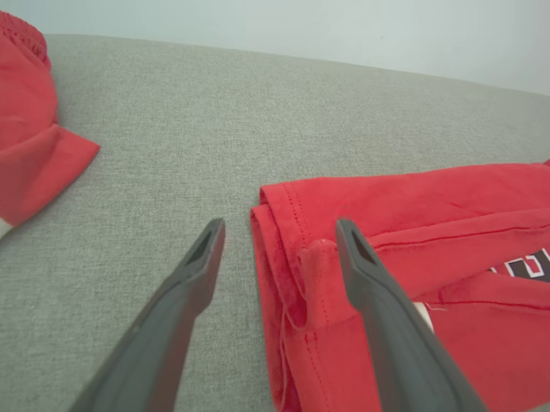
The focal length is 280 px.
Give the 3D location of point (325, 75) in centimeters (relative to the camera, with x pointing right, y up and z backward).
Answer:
(5.6, 14.7, -31.0)

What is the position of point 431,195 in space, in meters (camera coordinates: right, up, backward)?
(0.107, 0.007, -0.190)

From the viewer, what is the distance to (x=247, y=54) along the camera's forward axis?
1.057 feet

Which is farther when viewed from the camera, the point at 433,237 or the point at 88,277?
the point at 433,237

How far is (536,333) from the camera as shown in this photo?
15.8 cm

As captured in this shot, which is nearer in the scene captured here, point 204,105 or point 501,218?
point 501,218

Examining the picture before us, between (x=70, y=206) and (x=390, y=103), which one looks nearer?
(x=70, y=206)

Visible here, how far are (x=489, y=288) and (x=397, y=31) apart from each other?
53.0cm

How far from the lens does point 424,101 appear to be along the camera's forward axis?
31.4 centimetres

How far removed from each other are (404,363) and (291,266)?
0.082 meters

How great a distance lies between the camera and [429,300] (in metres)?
0.155

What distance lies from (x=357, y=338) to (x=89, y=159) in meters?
0.185

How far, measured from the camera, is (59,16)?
40.3cm

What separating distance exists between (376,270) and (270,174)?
0.126 metres

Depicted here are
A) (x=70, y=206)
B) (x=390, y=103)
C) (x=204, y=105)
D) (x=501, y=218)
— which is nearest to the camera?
(x=70, y=206)

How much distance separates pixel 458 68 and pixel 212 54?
0.575 meters

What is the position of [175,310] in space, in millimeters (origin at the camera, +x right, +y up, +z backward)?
(-25, -26, -70)

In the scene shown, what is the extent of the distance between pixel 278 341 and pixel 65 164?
15.3 centimetres

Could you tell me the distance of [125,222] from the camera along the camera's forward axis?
0.509 ft

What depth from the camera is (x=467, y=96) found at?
35.9cm

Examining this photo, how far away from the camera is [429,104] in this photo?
1.022 feet

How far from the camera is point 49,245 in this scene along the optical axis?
0.463ft

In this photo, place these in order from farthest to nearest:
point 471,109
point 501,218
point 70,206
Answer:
1. point 471,109
2. point 501,218
3. point 70,206
